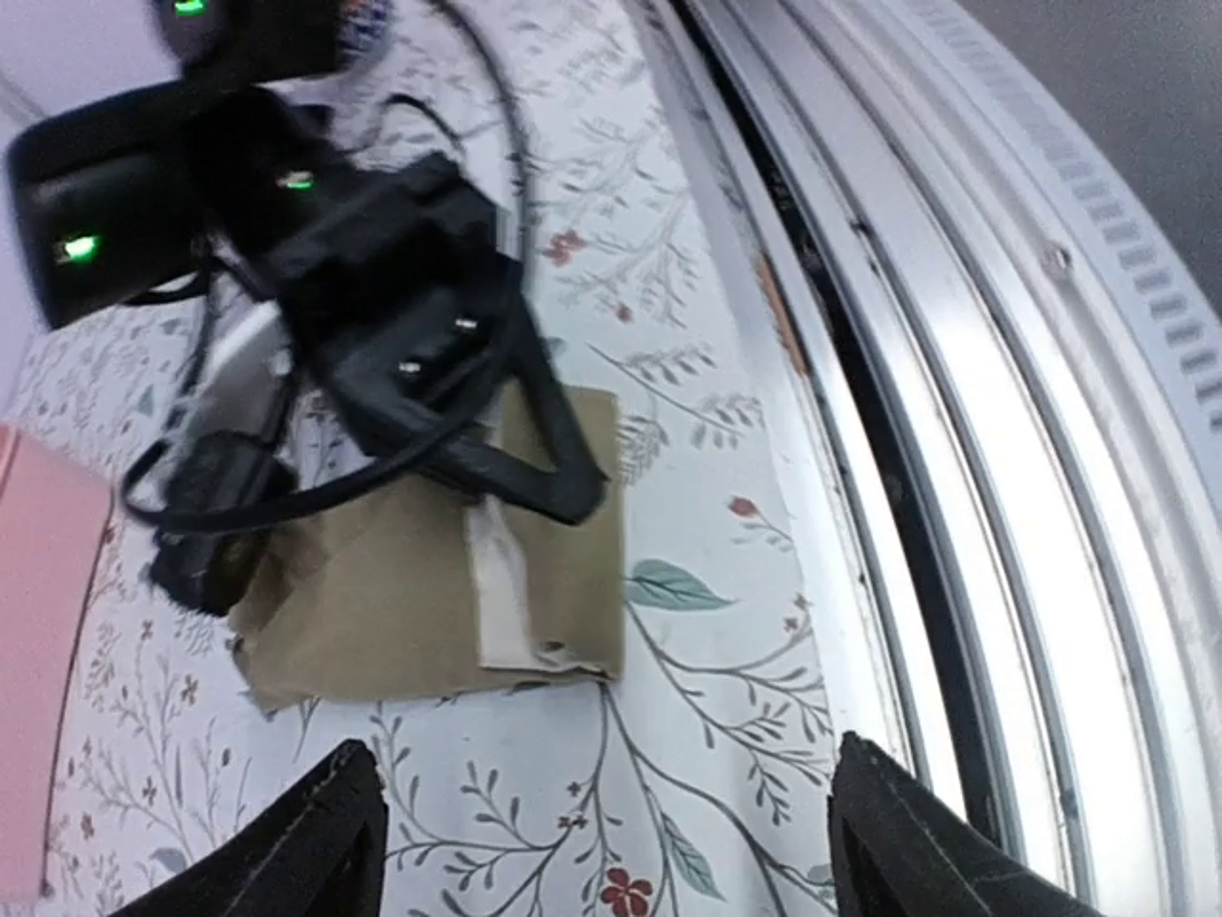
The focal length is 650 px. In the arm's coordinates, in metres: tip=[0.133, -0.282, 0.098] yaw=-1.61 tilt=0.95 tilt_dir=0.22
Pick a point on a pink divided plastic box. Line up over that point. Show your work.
Pink divided plastic box: pixel (52, 505)
Spot straight below the gripper: (710, 763)
Gap right in the picture: about -0.346 m
Gap up in the picture: about 0.097 m
Picture right, in the arm's axes = (cos(yaw), sin(yaw)) = (cos(-1.61), sin(-1.61)) = (-0.039, -0.999)
Picture up, in the arm's axes = (-sin(yaw), cos(yaw)) = (0.999, -0.039)
Move = gap right * picture right + gap up * picture up = -0.346 * (-0.039, -0.999) + 0.097 * (0.999, -0.039) = (0.110, 0.342) m
New position = tip + move = (0.133, -0.282) + (0.110, 0.342) = (0.243, 0.060) m
Length of the move = sqrt(0.110^2 + 0.342^2) = 0.359 m
Lined up before the move (within 0.02 m)? 0.359 >= 0.02, so no
